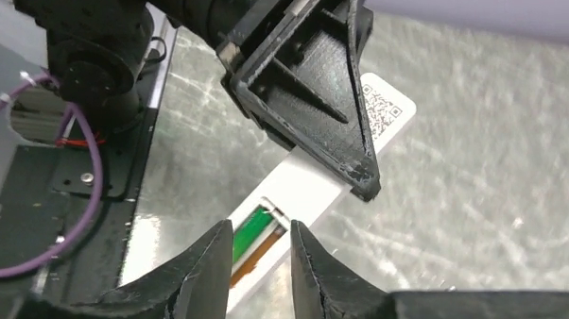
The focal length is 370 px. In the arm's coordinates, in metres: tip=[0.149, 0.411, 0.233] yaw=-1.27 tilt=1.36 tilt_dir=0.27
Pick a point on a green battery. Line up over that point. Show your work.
Green battery: pixel (252, 227)
Where the gripper would land: (249, 263)
Gap right in the picture: about 0.000 m
Gap up in the picture: about 0.018 m
Picture right, in the arm's axes = (cos(yaw), sin(yaw)) = (cos(-1.27), sin(-1.27)) = (0.296, -0.955)
Picture up, in the arm's axes = (-sin(yaw), cos(yaw)) = (0.955, 0.296)
Move = gap right * picture right + gap up * picture up = 0.000 * (0.296, -0.955) + 0.018 * (0.955, 0.296) = (0.017, 0.005) m
Target = tip + move = (0.149, 0.411) + (0.017, 0.005) = (0.166, 0.416) m
Distance to move = sqrt(0.017^2 + 0.005^2) = 0.018 m
Lined up before moving (within 0.02 m)? 0.018 < 0.02, so yes
